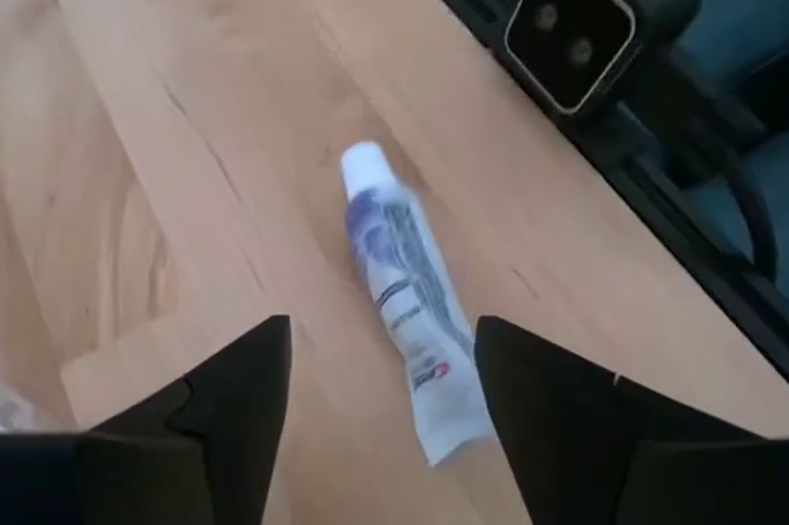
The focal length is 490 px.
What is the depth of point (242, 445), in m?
0.07
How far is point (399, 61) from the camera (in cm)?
20.5
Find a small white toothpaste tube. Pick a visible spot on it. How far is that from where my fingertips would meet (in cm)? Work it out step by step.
Where the fingertips would meet: pixel (388, 343), depth ≈ 11.0 cm
Small white toothpaste tube: pixel (387, 226), depth ≈ 15.5 cm
Ahead = object depth - fingertip depth = 15.5 - 11.0 = 4.5 cm
Right of the fingertips ≈ 0.4 cm
Down from the fingertips ≈ -2.9 cm
Distance = √(ahead² + right² + down²) = √(4.5² + 0.4² + (-2.9)²) = 5.4 cm
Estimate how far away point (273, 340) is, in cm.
9.2
